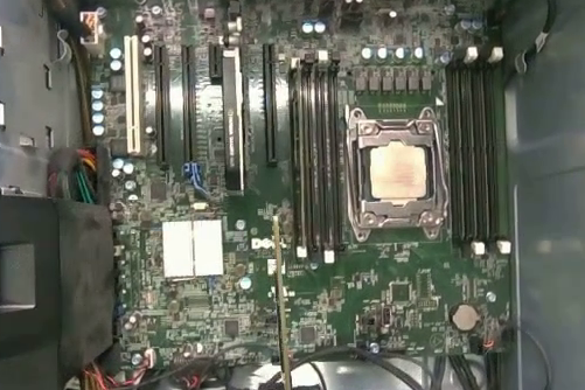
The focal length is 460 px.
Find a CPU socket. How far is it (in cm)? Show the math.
Pixel: (396, 181)
Endpoints: (393, 120), (399, 227)
Span in the image = sqrt((399 - 393)^2 + (227 - 120)^2) = 107 px
Physical span ≈ 8.3 cm
Distance = focal length * physical span / span in the image = 460 * 8.3 / 107 = 35.7 cm
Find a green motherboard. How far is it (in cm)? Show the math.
Pixel: (339, 110)
Endpoints: (110, 180), (505, 162)
Span in the image = sqrt((505 - 110)^2 + (180 - 162)^2) = 395 px
Physical span ≈ 30.8 cm
Distance = focal length * physical span / span in the image = 460 * 30.8 / 395 = 35.9 cm
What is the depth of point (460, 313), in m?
0.358
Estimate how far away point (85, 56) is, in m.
0.339
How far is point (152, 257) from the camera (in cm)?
35.2
